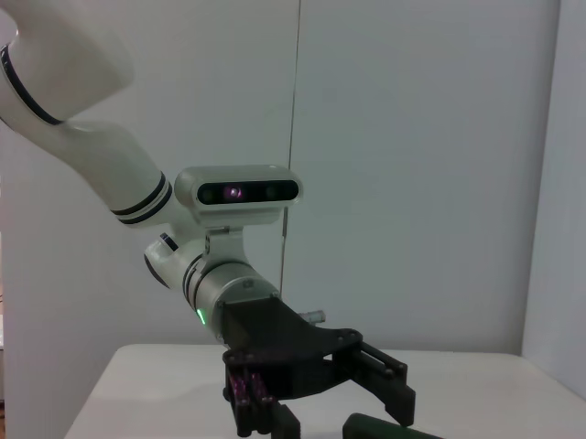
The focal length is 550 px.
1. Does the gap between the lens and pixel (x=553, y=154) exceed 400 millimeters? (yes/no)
yes
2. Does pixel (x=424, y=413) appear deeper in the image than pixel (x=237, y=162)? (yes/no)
no
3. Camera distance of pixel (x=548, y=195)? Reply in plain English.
771 millimeters from the camera.
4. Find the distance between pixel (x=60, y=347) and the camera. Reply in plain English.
Somewhere near 768 millimeters.
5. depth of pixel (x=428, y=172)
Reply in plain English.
Looks like 779 millimeters.
